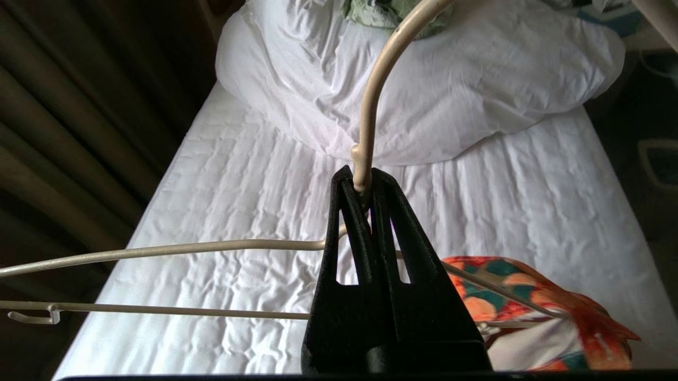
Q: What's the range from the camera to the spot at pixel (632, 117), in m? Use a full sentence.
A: The spot at pixel (632, 117) appears at a camera distance of 1.397 m.
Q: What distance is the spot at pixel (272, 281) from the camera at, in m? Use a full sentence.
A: Measured from the camera, the spot at pixel (272, 281) is 0.735 m away.
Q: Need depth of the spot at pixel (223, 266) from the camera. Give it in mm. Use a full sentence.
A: Relative to the camera, the spot at pixel (223, 266) sits at a depth of 774 mm.
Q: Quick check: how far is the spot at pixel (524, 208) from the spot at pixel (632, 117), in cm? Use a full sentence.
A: As the crow flies, the spot at pixel (524, 208) to the spot at pixel (632, 117) is 110.4 cm.
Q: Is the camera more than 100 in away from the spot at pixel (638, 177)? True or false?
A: false
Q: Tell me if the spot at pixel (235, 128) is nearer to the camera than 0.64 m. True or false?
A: false
